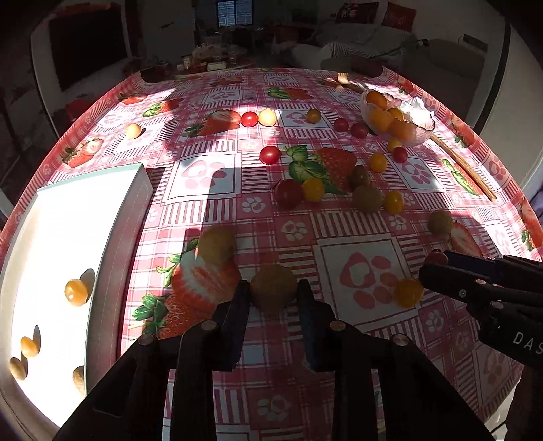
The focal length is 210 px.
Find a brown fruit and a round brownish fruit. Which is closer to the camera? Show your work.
Brown fruit: at (274, 285), depth ≈ 10.8 cm
Round brownish fruit: at (216, 242), depth ≈ 12.9 cm
Compare the depths: 10.8 < 12.9
Closer: brown fruit
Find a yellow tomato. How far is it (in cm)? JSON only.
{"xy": [408, 291], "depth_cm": 11.7}
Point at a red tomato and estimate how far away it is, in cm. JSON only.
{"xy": [249, 118], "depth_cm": 23.8}
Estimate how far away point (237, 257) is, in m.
0.143
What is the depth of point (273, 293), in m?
0.107
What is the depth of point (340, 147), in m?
0.228
